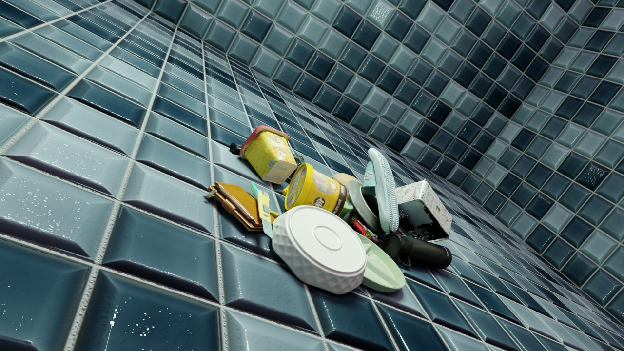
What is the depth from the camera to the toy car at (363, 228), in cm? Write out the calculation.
Edges: (349, 216), (377, 242)
Physical size across the view ≈ 10.3 cm
Size in pixels = √((377 − 349)² + (242 − 216)²) = 38 px
Focal length ≈ 450 px
Depth = focal length × physical size ÷ size in pixels = 450 × 10.3 ÷ 38 = 122.0 cm
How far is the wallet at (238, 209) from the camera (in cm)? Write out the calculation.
Edges: (209, 186), (263, 229)
Physical size across the view ≈ 13.5 cm
Size in pixels = √((263 − 209)² + (229 − 186)²) = 69 px
Depth = focal length × physical size ÷ size in pixels = 450 × 13.5 ÷ 69 = 88.0 cm
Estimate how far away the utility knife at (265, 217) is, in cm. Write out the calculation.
Edges: (262, 190), (267, 235)
Physical size across the view ≈ 8.8 cm
Size in pixels = √((267 − 262)² + (235 − 190)²) = 45 px
Depth = focal length × physical size ÷ size in pixels = 450 × 8.8 ÷ 45 = 88.0 cm
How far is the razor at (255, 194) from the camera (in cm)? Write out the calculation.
Edges: (249, 183), (276, 217)
Physical size across the view ≈ 9.5 cm
Size in pixels = √((276 − 249)² + (217 − 183)²) = 43 px
Depth = focal length × physical size ÷ size in pixels = 450 × 9.5 ÷ 43 = 99.4 cm
